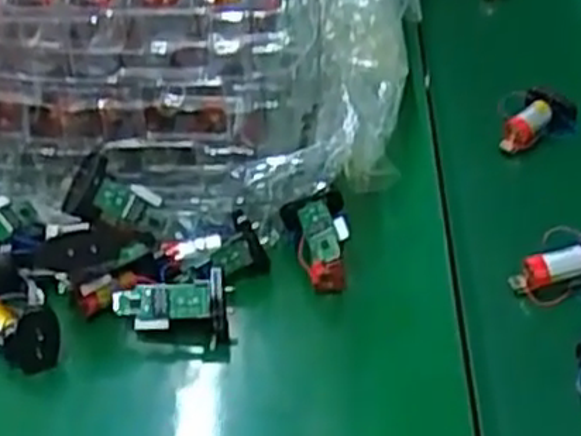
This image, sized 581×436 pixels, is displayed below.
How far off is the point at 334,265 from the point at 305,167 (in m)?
0.050

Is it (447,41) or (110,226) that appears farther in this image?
(447,41)

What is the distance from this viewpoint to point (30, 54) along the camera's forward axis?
0.434 metres

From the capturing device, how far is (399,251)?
0.483m

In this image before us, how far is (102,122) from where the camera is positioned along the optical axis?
492 mm

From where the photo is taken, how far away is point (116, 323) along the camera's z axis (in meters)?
0.437

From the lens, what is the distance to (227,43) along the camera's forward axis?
1.391 ft

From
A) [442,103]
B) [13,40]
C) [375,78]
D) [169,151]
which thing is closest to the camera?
[13,40]

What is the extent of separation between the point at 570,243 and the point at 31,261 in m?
0.267

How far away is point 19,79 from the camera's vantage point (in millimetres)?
435

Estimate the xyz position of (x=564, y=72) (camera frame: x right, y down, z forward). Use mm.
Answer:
(205, -108, 678)

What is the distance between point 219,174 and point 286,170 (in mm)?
40

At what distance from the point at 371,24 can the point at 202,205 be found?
16.1 cm

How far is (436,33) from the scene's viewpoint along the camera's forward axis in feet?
2.124

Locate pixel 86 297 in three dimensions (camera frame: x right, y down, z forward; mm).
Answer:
(-96, 37, 434)

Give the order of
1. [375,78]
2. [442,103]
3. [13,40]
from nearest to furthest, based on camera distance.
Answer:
[13,40]
[375,78]
[442,103]

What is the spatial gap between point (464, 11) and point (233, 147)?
29.2 centimetres

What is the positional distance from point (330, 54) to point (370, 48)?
33 mm

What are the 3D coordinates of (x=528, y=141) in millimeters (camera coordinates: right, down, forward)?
(141, -45, 540)

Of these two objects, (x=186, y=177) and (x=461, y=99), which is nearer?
(x=186, y=177)

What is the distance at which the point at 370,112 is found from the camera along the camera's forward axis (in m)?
0.513

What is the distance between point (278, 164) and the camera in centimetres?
44.5

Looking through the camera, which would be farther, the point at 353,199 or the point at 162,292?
the point at 353,199
